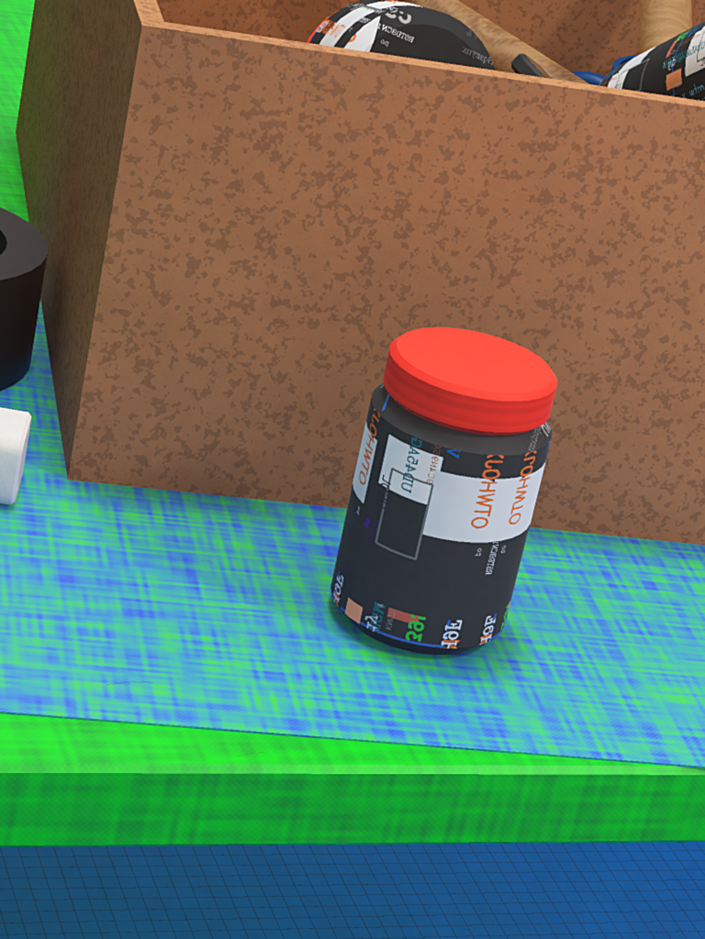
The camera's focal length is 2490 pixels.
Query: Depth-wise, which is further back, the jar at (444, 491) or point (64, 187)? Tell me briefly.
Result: Probably point (64, 187).
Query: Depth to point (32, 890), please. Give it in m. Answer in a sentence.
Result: Point (32, 890) sits about 2.084 m away.
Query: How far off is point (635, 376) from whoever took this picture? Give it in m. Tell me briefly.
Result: Maybe 0.919 m.
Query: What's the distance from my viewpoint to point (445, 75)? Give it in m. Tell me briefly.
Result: 0.856 m from the camera.
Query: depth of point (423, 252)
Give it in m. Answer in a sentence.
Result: The camera is 0.883 m from point (423, 252).
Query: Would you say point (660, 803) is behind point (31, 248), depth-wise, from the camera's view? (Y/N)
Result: N
